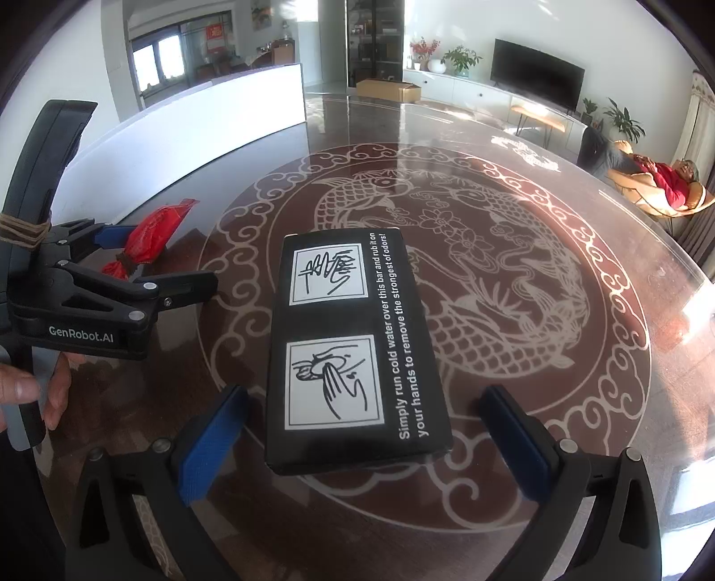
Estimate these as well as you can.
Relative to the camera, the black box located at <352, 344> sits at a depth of 100 mm.
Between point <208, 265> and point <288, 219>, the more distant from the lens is point <288, 219>.
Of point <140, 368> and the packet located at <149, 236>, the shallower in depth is point <140, 368>.
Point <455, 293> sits 149 mm from the camera.
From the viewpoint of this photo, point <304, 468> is 78 mm away.
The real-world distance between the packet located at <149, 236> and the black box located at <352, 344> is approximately 159 mm.
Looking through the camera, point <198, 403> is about 111 mm away.
